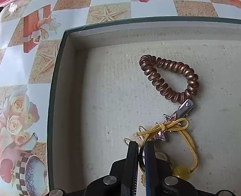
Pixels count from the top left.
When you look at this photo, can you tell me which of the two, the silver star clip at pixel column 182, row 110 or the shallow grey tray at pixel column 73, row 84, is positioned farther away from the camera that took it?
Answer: The shallow grey tray, by depth.
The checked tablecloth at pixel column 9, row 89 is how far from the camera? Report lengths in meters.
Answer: Somewhere near 0.184 m.
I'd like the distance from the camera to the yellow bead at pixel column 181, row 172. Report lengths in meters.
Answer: I'd say 0.123 m.
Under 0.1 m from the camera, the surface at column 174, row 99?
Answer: No.
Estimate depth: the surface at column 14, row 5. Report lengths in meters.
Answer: 0.261 m, roughly.
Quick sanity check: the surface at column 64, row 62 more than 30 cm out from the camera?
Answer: No.
